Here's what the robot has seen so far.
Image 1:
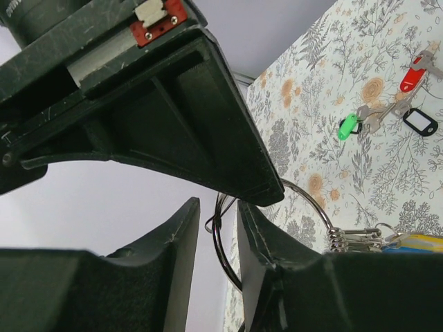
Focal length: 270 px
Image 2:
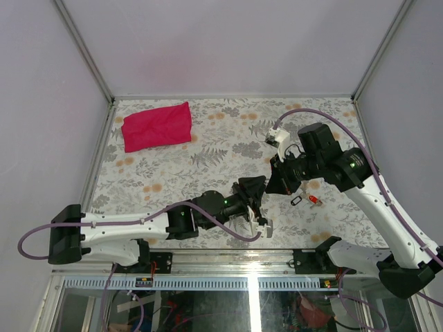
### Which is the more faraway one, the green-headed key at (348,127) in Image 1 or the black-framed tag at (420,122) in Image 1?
the green-headed key

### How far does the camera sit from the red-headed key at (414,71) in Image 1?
14.0 inches

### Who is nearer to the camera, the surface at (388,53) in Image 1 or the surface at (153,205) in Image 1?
the surface at (388,53) in Image 1

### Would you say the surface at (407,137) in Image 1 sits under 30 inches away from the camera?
yes

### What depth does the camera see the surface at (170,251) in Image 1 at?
2.9 inches

